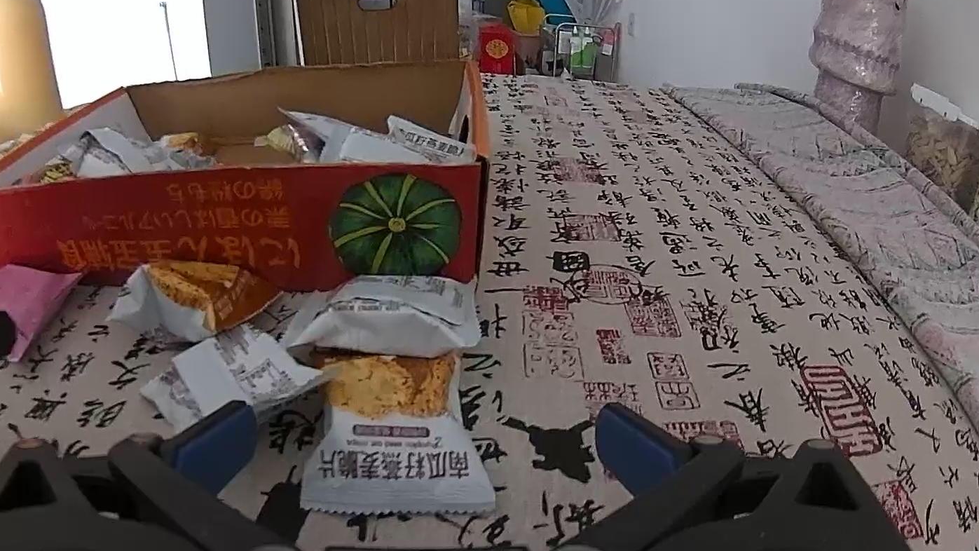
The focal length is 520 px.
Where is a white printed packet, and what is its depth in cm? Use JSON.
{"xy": [400, 316], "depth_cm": 19.4}
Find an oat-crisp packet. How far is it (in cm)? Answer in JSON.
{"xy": [396, 449], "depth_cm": 16.2}
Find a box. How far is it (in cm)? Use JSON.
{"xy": [361, 12], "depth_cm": 108.9}
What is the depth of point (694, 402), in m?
0.190
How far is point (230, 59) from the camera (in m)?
2.765
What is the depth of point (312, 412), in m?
0.193
